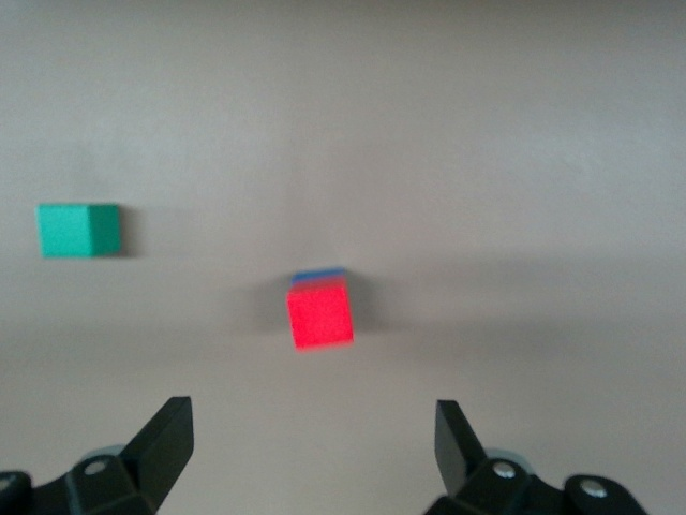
- Give me the range from the camera to the spot at pixel x=435, y=477. A rough figure will do.
- about 47 centimeters
- Give me the range from the camera to the spot at pixel x=526, y=363. A rough figure will do.
- about 45 centimeters
- Please report the distance between the lens and the spot at pixel x=449, y=477. A rough figure will do.
- about 13 centimeters
- What distance is the spot at pixel x=100, y=315 from the camera at? A rough figure will do.
- about 44 centimeters
